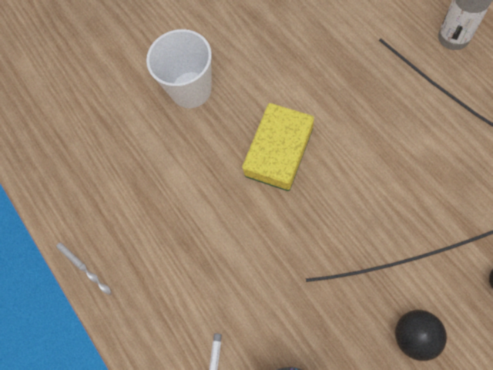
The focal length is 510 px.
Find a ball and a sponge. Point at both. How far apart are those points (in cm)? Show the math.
Ball: pixel (420, 335), depth ≈ 55.3 cm
Sponge: pixel (278, 146), depth ≈ 66.4 cm
Offset across the image ≈ 26.2 cm
Depth offset = 66.4 - 55.3 = 11.1 cm
Straight-line distance = √(offset across the image² + depth offset²) = √(26.2² + 11.1²) = 28.5 cm
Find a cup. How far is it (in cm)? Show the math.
Position in the image: (182, 66)
Opposite edges: (178, 30), (178, 104)
Span in the image = 104 - 30 = 74 px
Actual span ≈ 10.0 cm
Depth = focal length × actual span / span in the image = 510 × 10.0 / 74 = 68.9 cm
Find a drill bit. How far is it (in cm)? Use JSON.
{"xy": [82, 267], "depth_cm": 66.3}
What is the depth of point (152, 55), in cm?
67.7
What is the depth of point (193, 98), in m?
0.702
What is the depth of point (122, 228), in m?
0.684
